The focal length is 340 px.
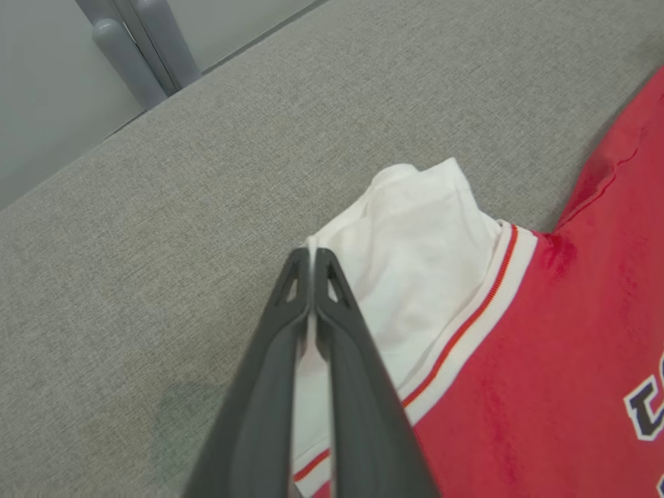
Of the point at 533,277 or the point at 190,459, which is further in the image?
the point at 533,277

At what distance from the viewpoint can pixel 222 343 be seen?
0.549ft

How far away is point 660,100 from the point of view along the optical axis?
0.711 ft

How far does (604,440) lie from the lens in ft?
0.55

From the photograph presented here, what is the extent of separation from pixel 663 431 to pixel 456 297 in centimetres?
11.8

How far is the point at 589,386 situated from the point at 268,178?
7.68 inches

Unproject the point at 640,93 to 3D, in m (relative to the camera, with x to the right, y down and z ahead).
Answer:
(0.192, -0.097, 0.215)

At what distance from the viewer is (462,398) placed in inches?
6.51

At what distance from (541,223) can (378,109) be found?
114mm

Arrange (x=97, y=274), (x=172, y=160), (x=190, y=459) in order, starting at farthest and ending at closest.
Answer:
(x=172, y=160)
(x=97, y=274)
(x=190, y=459)

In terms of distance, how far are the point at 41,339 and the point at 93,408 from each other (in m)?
0.05

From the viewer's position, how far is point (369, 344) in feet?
0.24

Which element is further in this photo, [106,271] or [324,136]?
[324,136]

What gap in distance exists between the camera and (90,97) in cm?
43.7

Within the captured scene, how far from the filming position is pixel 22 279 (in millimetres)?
175

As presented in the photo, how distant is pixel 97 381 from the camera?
15.9cm

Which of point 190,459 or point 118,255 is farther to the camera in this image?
point 118,255

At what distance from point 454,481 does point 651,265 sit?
0.15 m

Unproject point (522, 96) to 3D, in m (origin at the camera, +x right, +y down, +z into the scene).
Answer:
(0.120, -0.096, 0.218)

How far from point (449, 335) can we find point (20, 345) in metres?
0.22

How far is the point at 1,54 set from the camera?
12.74 inches

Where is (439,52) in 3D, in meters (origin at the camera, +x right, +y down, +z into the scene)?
(0.072, -0.132, 0.228)

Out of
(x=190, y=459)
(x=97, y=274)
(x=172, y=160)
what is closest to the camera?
(x=190, y=459)
